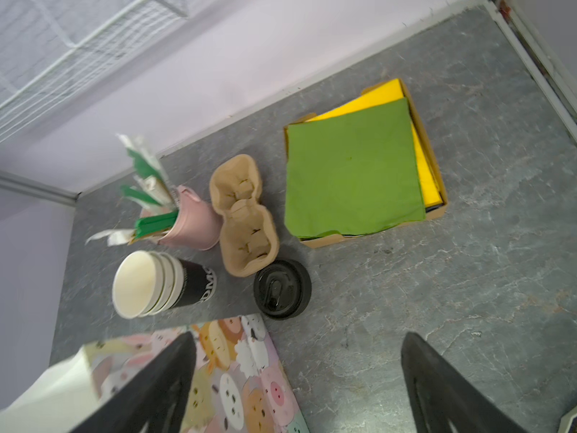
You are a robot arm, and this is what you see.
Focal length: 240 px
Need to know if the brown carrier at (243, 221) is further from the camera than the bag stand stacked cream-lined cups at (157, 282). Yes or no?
yes
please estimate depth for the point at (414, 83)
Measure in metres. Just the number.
0.411
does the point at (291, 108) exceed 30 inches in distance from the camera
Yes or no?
no
